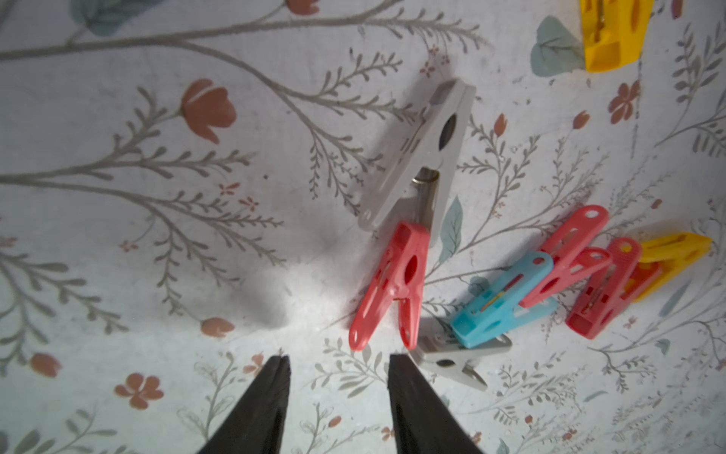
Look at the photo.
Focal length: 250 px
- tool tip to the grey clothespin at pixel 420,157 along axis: 0.020 m.
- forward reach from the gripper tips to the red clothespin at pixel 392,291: 0.015 m.
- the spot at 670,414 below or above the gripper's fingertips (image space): Below.
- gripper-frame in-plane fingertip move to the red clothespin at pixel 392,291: 0.018 m right; 0.022 m up.
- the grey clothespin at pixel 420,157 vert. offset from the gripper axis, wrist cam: 0.069 m up.
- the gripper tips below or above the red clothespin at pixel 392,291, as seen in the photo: Below.
